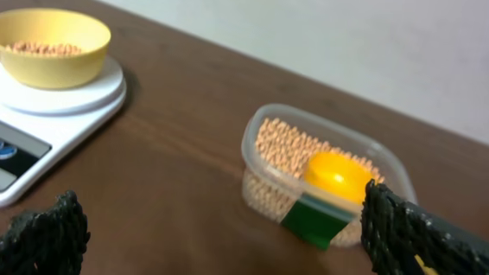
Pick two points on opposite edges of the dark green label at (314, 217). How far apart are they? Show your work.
True size ≈ 4.6 cm
Endpoints: (295, 204), (337, 233)
Size in the image = √((337 − 295)² + (233 − 204)²) = 51 px
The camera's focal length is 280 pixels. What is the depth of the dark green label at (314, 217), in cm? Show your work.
Depth = focal length × true size / size in the image = 280 × 4.6 / 51 = 25.3 cm
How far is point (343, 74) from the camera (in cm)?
56.2
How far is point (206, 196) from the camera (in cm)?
28.2
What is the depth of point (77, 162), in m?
0.277
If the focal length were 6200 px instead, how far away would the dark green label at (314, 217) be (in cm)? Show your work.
Depth = focal length × true size / size in the image = 6200 × 4.6 / 51 = 559.2 cm
